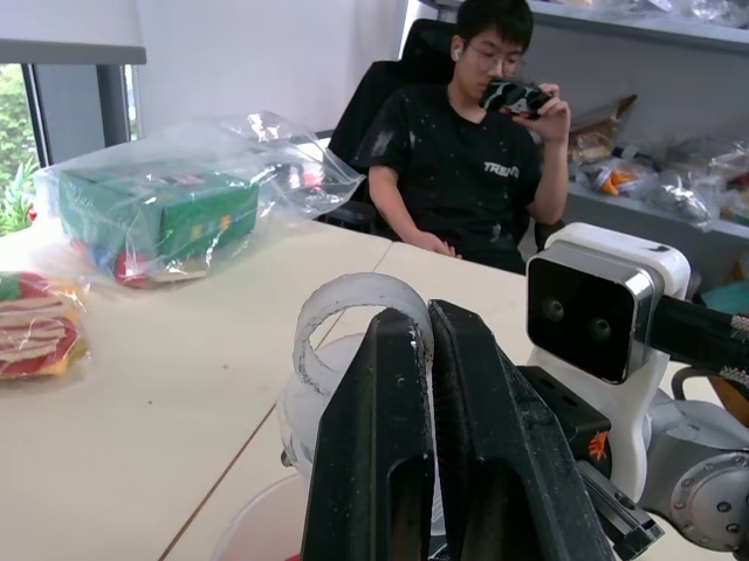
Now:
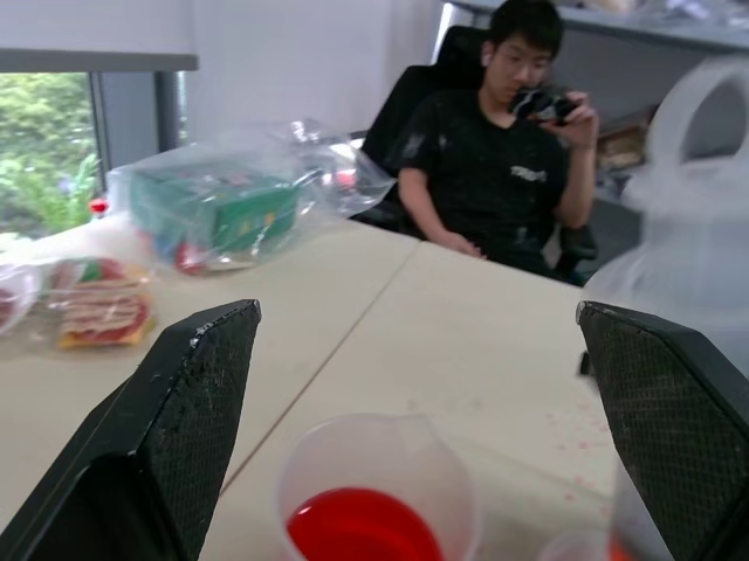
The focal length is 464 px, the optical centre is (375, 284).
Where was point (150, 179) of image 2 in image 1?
[82, 180]
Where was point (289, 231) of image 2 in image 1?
[248, 236]
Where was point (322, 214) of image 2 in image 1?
[284, 215]
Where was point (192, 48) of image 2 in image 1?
[139, 41]
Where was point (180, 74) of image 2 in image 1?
[128, 69]
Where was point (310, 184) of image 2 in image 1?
[270, 182]
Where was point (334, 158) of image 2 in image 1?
[297, 155]
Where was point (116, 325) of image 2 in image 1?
[34, 353]
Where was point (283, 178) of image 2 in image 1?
[240, 176]
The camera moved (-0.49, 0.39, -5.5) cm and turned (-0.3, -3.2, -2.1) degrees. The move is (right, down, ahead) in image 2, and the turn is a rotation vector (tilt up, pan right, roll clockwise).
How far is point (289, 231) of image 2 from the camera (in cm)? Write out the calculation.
In image 1: (248, 236)
Lens distortion: small
With the camera's turn undone = (248, 236) rotated by (0.3, 3.2, 2.1) degrees = (277, 230)
Shift in x = 277 - 289 = -12 px
Pixels from centre = 277 - 375 = -98 px
Depth = (focal length · move right - pixels from centre · move ahead) / shift = (464 · (-0.49) - (-98) · (-5.5)) / (-12) = (-227.36 - 539) / (-12) = -766.36 / (-12) = 63.9 cm
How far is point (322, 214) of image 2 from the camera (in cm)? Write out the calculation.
In image 1: (284, 215)
Lens distortion: small
With the camera's turn undone = (284, 215) rotated by (0.3, 3.2, 2.1) degrees = (313, 210)
Shift in x = 313 - 322 = -9 px, too small to triangulate
Depth by eye ≈ 70.9 cm
